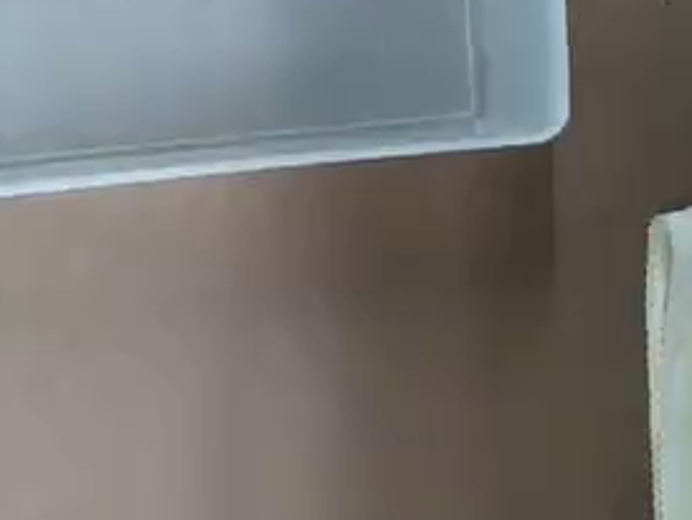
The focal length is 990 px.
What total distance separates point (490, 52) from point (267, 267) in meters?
0.164

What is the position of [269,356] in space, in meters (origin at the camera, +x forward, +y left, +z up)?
(0.556, 0.044, -0.055)

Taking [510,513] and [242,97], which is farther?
[510,513]

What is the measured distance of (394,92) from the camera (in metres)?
0.553

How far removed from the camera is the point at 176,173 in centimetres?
45.1

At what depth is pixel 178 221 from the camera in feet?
1.778

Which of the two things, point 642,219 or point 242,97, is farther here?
point 642,219

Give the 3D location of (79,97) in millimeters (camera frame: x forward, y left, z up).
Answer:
(530, 143, 86)

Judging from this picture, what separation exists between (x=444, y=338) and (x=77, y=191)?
0.726ft

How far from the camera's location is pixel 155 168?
454 millimetres

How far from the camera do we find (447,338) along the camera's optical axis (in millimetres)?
569

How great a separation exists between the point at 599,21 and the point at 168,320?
0.285 m

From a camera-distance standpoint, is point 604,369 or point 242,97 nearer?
point 242,97

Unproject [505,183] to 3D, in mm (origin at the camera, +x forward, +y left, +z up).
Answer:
(564, -87, 41)

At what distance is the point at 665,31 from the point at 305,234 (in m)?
0.224

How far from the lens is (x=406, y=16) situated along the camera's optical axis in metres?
0.549

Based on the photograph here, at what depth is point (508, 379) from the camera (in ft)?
1.892

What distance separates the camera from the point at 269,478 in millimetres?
563

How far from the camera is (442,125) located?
546 millimetres

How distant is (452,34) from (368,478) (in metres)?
0.252

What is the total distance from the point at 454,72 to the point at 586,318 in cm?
15.8
